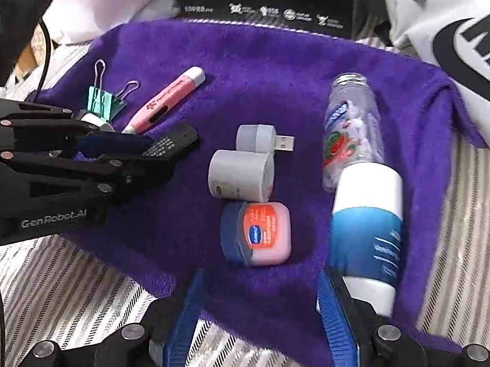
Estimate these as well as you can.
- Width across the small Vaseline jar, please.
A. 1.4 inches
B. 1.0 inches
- A.
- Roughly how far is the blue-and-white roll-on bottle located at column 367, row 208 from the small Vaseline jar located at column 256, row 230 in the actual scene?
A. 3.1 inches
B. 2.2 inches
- B.
